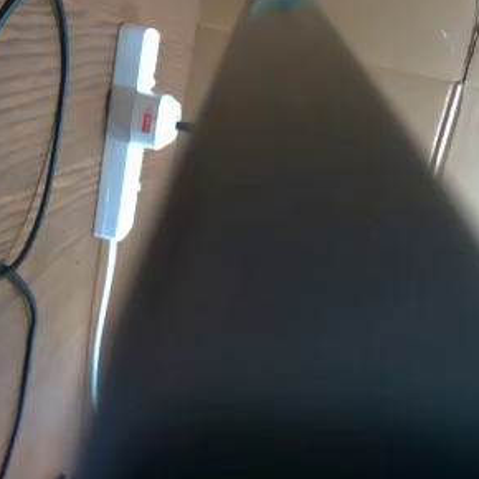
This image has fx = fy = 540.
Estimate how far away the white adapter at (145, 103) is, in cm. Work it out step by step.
Actual size ≈ 20.0 cm
Opposite edges: (128, 232), (155, 31)
Apparent size = √((155 − 128)² + (232 − 31)²) = 203 px
Distance = focal length × actual size ÷ apparent size = 540 × 20.0 ÷ 203 = 53.2 cm
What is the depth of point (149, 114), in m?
0.48
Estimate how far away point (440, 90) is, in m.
0.90
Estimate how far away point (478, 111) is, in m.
0.91
